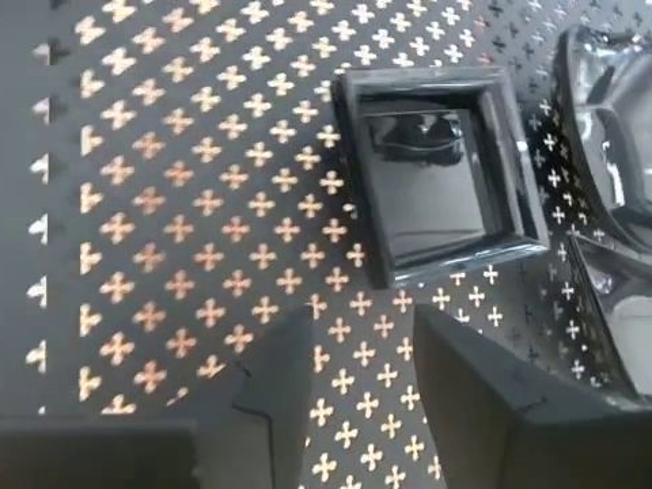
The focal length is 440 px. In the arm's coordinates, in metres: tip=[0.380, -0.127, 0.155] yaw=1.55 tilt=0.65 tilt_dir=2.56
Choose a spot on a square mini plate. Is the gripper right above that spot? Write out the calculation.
Square mini plate: pixel (433, 141)
Going straight down, the gripper lands at: (325, 324)
Offset right in the picture ≈ 0.037 m
Offset up in the picture ≈ 0.062 m
Picture right, in the arm's axes = (cos(yaw), sin(yaw)) = (cos(1.55), sin(1.55)) = (0.021, 1.000)
Picture up, in the arm's axes = (-sin(yaw), cos(yaw)) = (-1.000, 0.021)
Move = offset right × picture right + offset up × picture up = 0.037 × (0.021, 1.000) + 0.062 × (-1.000, 0.021) = (-0.061, 0.038) m
Goal = tip + move = (0.380, -0.127) + (-0.061, 0.038) = (0.319, -0.089) m
Length of the move = √((-0.061)² + 0.038²) = 0.072 m
Lined up (within 0.02 m)? 0.072 ≥ 0.02, so no
